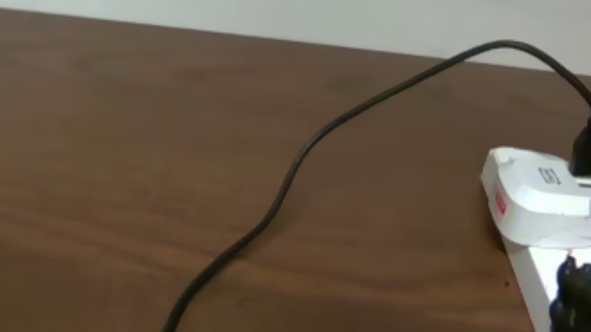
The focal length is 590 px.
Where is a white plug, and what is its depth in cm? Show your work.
Pixel: (555, 210)
Endpoints: (546, 245), (563, 160)
Apparent size = sqrt((563 - 546)^2 + (245 - 160)^2) = 87 px
True size: about 4.9 cm
Distance from the camera = focal length * true size / apparent size = 590 * 4.9 / 87 = 33.2 cm
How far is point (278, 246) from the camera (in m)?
0.35
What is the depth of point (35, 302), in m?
0.30
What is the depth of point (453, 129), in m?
0.48
